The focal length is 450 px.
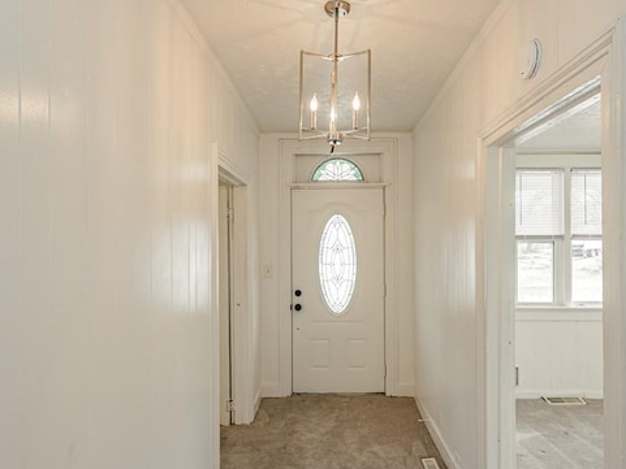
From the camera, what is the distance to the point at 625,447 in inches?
45.3

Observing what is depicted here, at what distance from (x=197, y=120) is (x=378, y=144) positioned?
253 cm

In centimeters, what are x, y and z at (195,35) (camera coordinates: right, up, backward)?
(-58, 100, -233)

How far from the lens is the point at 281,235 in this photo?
14.9 ft

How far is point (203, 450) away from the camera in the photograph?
2.44 meters

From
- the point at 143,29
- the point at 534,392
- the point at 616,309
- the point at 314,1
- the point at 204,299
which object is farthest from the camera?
the point at 534,392

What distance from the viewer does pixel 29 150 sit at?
3.40ft

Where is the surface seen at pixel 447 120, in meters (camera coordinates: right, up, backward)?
(0.93, 0.79, -3.11)

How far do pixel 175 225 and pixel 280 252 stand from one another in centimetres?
252

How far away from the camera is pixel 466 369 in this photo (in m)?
2.56

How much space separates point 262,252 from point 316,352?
3.80 feet

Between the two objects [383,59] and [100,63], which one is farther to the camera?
[383,59]

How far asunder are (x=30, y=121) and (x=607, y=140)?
145 centimetres

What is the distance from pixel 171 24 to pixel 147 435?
66.7 inches

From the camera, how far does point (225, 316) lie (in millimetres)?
3831

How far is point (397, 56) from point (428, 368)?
8.02ft

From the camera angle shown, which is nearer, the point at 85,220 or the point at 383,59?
the point at 85,220

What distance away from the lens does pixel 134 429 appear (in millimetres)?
1590

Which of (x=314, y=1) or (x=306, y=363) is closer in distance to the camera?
(x=314, y=1)

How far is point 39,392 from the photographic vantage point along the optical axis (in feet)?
3.47

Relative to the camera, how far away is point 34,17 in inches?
42.0

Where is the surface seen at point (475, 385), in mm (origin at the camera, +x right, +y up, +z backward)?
(879, -816, -2386)

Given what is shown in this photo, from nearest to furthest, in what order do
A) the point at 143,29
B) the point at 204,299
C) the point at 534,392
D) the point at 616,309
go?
the point at 616,309 < the point at 143,29 < the point at 204,299 < the point at 534,392
